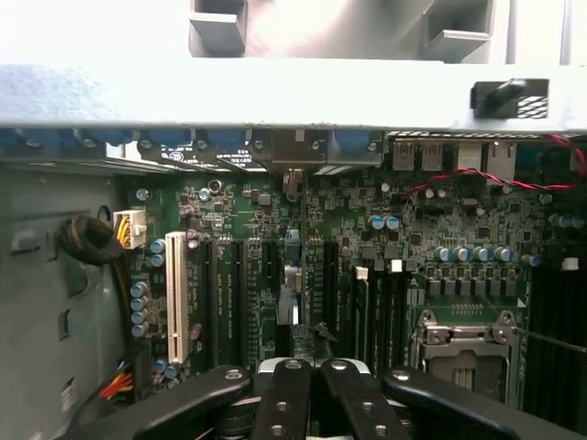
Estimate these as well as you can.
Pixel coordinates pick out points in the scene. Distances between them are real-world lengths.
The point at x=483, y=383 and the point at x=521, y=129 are 22.3 cm apart.
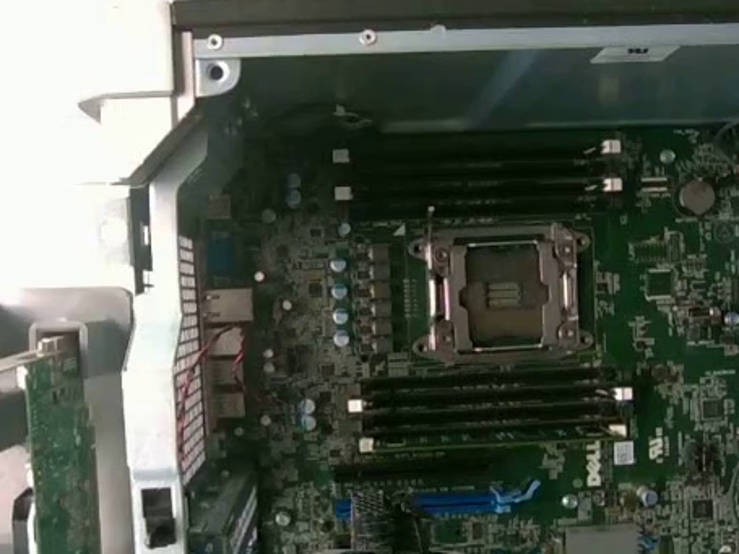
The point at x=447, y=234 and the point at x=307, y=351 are 10.2 cm apart.
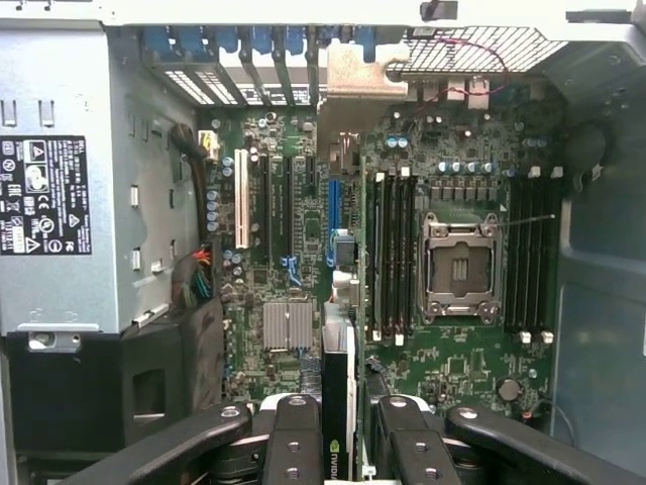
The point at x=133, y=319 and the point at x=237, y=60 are 17.2 cm apart.
